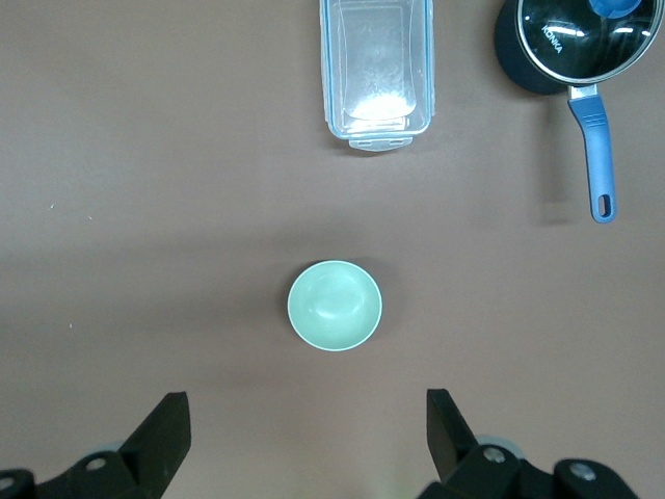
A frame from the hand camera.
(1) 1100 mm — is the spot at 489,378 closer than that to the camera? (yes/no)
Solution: yes
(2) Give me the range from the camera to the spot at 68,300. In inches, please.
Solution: 24.6
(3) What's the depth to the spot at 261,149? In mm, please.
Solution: 581
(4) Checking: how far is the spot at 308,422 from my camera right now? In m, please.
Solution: 0.649
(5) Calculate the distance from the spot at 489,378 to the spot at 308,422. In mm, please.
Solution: 299
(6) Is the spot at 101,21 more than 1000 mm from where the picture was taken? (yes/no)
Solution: no
